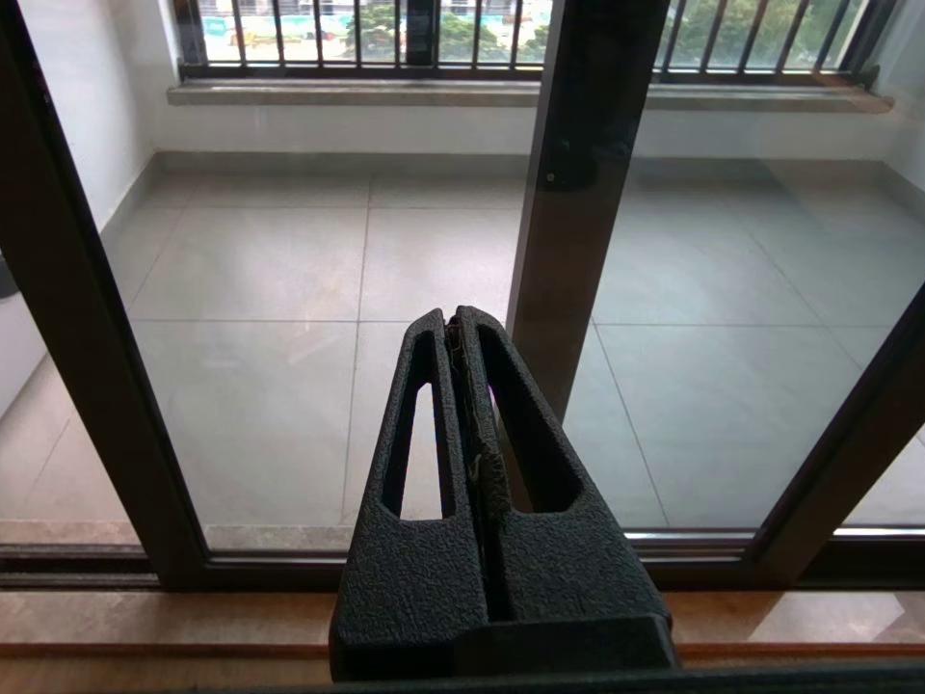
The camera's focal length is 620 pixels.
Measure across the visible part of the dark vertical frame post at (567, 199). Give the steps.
Physical size ≈ 8.0 cm
Endpoints: (526, 190), (617, 210)
Apparent size = √((617 - 526)² + (210 - 190)²) = 93 px
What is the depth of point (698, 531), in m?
0.863
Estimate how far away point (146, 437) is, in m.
0.743
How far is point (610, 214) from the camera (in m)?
0.532
